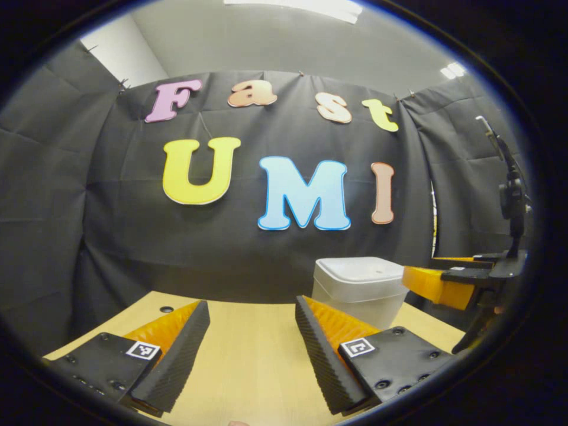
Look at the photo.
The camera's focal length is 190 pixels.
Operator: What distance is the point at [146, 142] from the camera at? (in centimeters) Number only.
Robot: 64.3
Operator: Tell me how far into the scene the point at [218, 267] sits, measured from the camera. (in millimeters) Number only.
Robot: 718
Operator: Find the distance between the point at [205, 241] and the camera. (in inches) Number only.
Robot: 27.7
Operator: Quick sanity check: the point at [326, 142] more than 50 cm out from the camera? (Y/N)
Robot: Y.
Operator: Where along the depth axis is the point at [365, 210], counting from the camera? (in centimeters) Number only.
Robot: 85.7
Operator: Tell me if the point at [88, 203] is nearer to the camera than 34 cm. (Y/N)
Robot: N.
